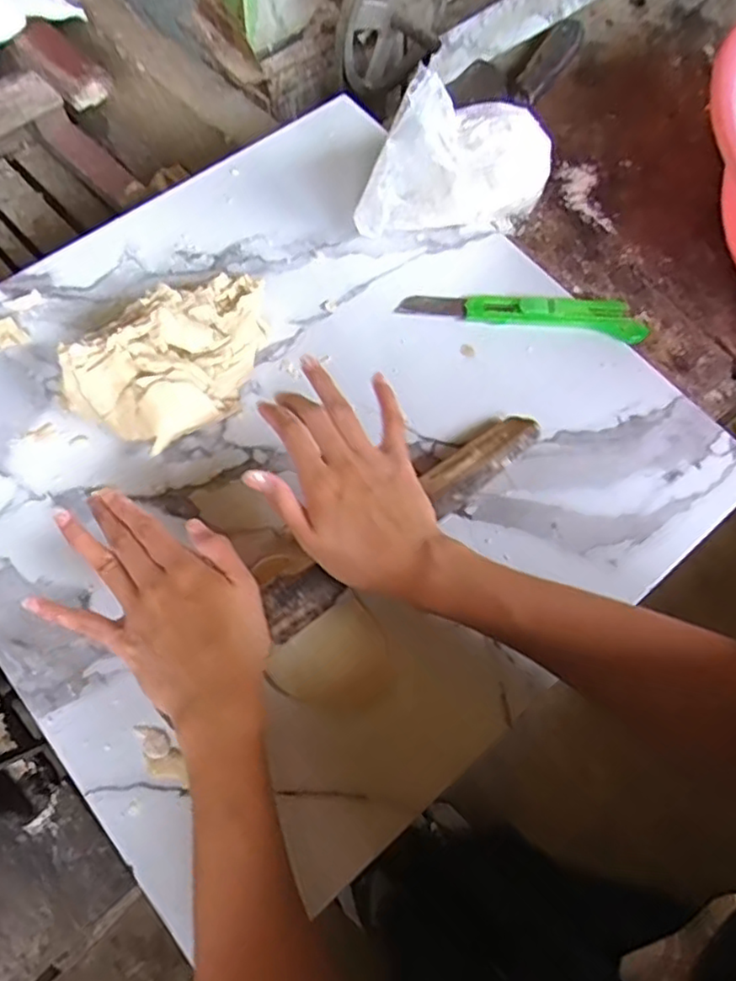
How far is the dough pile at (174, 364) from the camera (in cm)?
46.1
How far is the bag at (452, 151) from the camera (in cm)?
50.9
